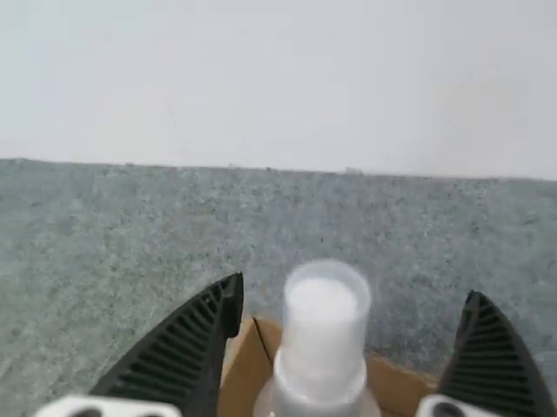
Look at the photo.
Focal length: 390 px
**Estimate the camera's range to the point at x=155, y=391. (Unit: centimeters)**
about 7.9 cm

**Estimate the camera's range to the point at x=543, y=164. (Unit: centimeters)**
about 41.3 cm

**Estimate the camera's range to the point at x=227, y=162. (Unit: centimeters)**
about 48.2 cm

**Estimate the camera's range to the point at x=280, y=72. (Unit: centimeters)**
about 39.3 cm

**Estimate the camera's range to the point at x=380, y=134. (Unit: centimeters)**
about 42.2 cm

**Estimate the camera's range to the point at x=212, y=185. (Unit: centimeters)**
about 46.1 cm

